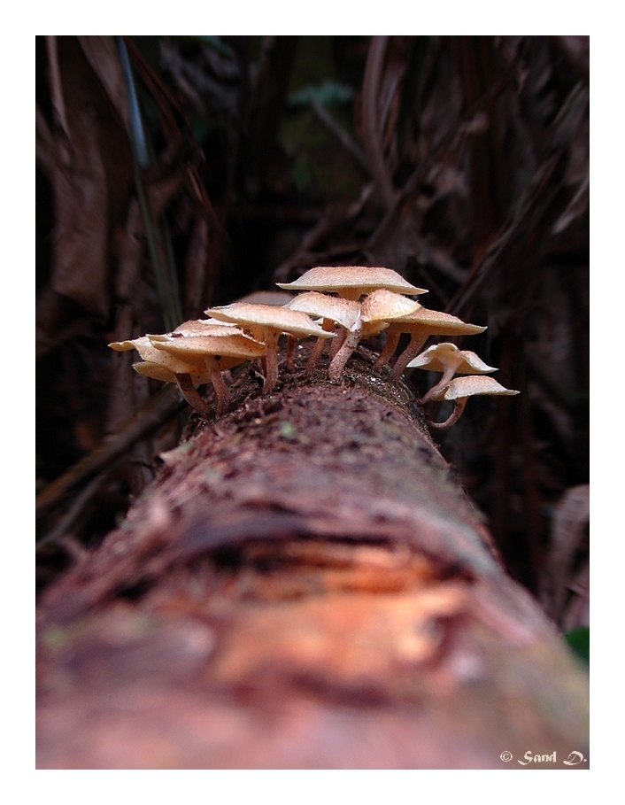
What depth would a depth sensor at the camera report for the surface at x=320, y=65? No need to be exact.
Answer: 298 mm.
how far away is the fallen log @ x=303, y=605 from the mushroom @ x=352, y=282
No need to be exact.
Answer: 114 mm.
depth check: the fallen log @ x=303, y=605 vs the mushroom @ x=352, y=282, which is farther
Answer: The mushroom.
